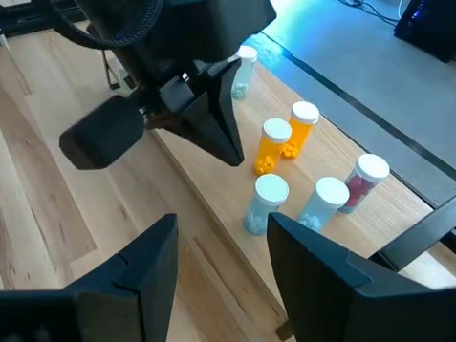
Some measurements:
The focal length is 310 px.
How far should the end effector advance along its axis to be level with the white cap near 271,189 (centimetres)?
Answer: 12.6
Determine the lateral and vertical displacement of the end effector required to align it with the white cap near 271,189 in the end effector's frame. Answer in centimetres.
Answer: 4.6 right and 4.2 down
